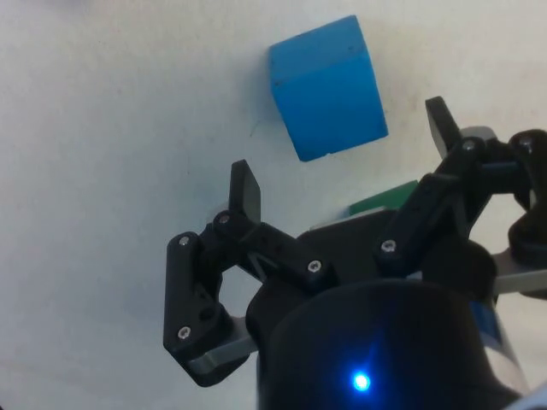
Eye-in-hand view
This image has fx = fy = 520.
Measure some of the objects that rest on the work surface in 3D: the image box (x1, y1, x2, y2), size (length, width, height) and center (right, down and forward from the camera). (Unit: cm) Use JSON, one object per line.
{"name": "blue cube", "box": [269, 15, 387, 161], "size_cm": [4.9, 4.9, 5.3], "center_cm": [2.9, -6.4, 28.2]}

